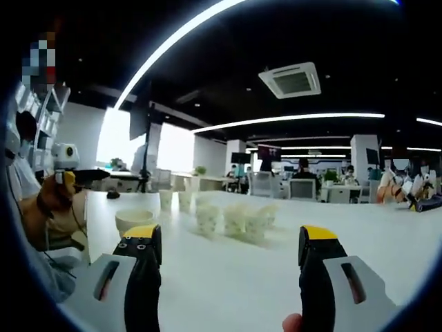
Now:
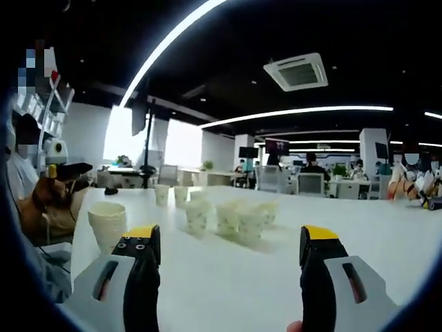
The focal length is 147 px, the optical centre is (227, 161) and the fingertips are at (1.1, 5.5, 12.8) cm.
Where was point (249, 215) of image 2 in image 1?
[255, 217]
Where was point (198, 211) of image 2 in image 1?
[209, 215]
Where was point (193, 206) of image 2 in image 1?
[204, 210]
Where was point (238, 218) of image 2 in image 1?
[246, 220]
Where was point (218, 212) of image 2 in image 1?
[225, 215]
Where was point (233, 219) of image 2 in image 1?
[240, 221]
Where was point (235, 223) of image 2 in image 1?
[241, 225]
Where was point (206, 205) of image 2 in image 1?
[215, 209]
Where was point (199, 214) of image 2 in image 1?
[210, 217]
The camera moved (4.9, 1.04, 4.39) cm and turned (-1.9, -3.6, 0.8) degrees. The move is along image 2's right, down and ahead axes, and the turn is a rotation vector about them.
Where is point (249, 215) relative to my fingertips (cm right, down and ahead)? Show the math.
Same point in image 1: (255, 217)
Lens distortion: too large to triangulate
Estimated depth ≈ 31.5 cm
Right of the camera ≈ 4.9 cm
Down from the camera ≈ 12.2 cm
From the fingertips = (right, down, depth) - fingertips = (4.9, 12.2, 31.5) - (1.1, 5.5, 12.8) = (3.8, 6.7, 18.7) cm
Between the fingers? no
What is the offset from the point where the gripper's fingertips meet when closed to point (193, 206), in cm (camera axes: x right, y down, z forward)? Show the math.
Same point in image 1: (204, 210)
Lens distortion: too large to triangulate
Estimated depth ≈ 34.2 cm
Right of the camera ≈ -8.5 cm
Down from the camera ≈ 11.1 cm
From the fingertips = (right, down, depth) - fingertips = (-8.5, 11.1, 34.2) - (1.1, 5.5, 12.8) = (-9.6, 5.6, 21.4) cm
Between the fingers? no
